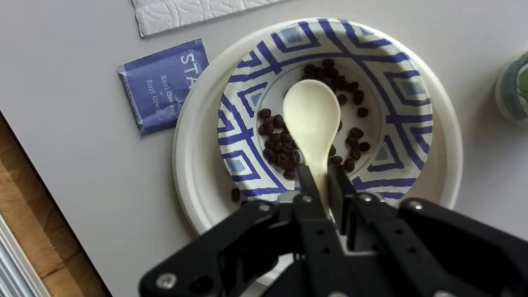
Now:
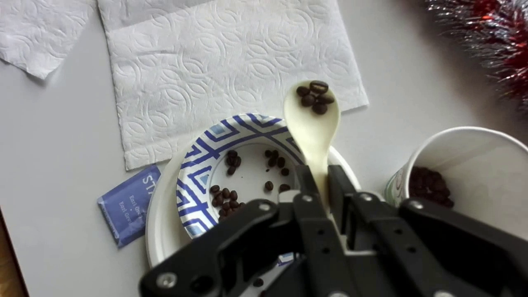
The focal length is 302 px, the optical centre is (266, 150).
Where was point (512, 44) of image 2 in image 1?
out of view
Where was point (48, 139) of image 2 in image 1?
out of view
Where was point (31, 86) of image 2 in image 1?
out of view
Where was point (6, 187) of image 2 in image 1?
out of view
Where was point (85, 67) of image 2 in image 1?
out of view
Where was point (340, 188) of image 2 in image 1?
on the gripper
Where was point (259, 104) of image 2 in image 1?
out of view
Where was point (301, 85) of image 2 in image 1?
out of view
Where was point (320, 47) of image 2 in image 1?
out of view
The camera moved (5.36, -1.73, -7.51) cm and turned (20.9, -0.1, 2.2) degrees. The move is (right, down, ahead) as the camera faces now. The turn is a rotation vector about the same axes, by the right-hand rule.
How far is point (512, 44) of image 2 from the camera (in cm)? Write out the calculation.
In image 1: out of view, so can't triangulate
Estimated depth ≈ 29.8 cm
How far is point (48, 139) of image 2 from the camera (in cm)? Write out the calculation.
In image 1: out of view, so can't triangulate
Estimated depth ≈ 36.0 cm
